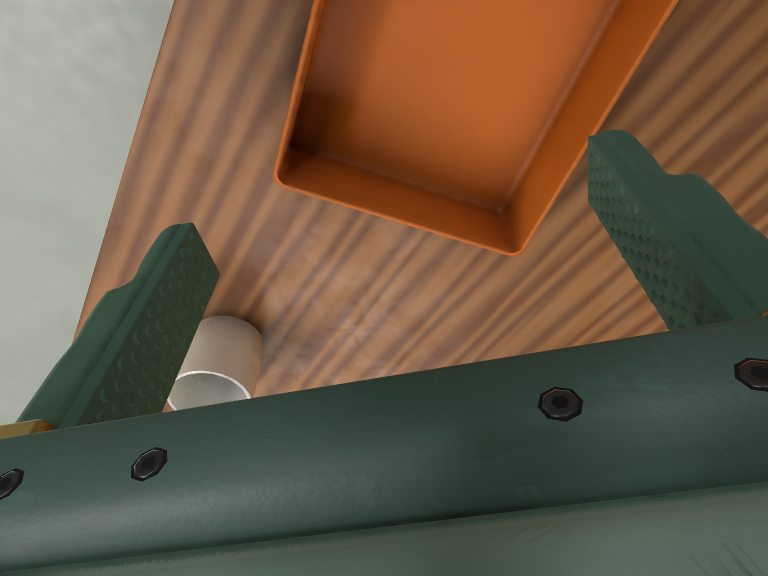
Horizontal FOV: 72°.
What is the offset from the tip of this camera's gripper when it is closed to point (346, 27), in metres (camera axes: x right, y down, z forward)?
(-0.027, -0.162, 0.221)

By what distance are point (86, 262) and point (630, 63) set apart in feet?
4.799

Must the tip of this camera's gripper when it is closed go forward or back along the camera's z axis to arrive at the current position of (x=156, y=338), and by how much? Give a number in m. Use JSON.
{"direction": "back", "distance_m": 0.027}

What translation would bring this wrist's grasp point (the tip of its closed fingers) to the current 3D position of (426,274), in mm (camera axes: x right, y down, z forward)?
(40, 9, 362)

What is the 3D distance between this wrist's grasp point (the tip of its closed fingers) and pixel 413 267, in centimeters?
35.8

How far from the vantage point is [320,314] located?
54.4cm

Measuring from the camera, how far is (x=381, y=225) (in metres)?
0.479

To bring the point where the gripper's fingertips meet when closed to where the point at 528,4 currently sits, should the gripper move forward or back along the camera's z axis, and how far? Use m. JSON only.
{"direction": "forward", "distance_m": 0.213}

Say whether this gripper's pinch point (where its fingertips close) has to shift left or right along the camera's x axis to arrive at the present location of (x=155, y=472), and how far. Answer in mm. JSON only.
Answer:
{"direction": "left", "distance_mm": 29}

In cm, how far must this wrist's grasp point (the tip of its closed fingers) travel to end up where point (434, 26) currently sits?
27.7

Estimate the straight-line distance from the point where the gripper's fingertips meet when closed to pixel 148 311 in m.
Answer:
0.068

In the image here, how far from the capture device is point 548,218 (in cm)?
47.5

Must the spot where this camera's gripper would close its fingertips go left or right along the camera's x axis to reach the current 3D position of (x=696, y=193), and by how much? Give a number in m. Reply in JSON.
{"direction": "right", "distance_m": 0.061}

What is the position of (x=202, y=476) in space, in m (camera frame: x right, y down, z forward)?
(-0.022, 0.022, 0.063)

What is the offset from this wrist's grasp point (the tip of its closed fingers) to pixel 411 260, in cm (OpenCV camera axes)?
(2.5, -0.4, 35.2)

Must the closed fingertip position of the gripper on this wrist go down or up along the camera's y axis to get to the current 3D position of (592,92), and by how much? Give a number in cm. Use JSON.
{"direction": "up", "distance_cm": 11.4}

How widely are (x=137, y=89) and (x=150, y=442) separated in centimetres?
127.4

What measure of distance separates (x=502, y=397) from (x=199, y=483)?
3.7cm

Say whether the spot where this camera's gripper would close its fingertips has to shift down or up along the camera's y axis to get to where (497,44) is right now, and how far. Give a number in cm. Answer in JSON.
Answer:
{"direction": "up", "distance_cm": 15.3}

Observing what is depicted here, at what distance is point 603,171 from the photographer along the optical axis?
12.8 centimetres
